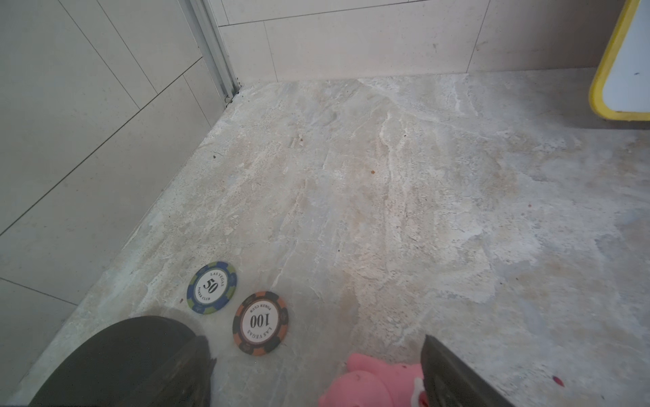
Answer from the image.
How far does the point at <307, 386> lie from the point of view of this shot? In centimetres, please. Number only.
13.4

Depth to the point at <547, 91>, please. In centimetres, please. Number only.
25.6

Give the depth of the point at <524, 388> relative to the camera. In centimetres, please. Number only.
11.9

What's the depth of the point at <109, 113> in this frame? In centimetres, please. Number only.
25.2

How distant is the point at <524, 388> from the point at <547, 91>? In centimetres, please. Number only.
29.6

Check whether the distance from the camera to the point at <64, 46> exceeds 10 centimetres. Answer yes or no.
Yes.

